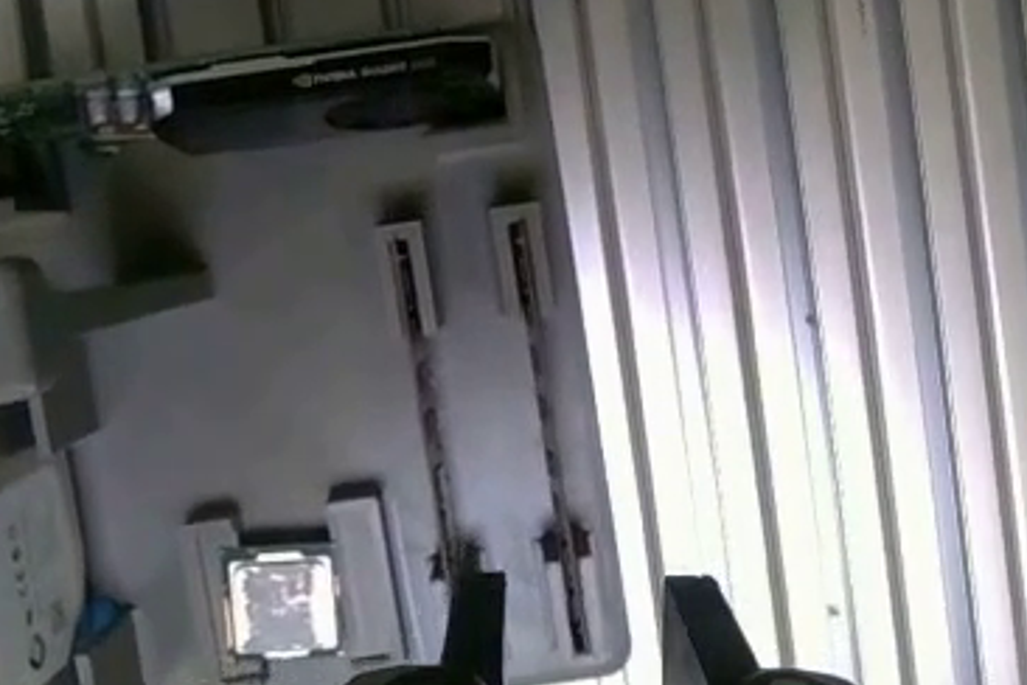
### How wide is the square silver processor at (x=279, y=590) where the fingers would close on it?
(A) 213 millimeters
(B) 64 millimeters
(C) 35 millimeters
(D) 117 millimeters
C

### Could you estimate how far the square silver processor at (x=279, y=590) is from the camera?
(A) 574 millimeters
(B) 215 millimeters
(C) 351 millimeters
C

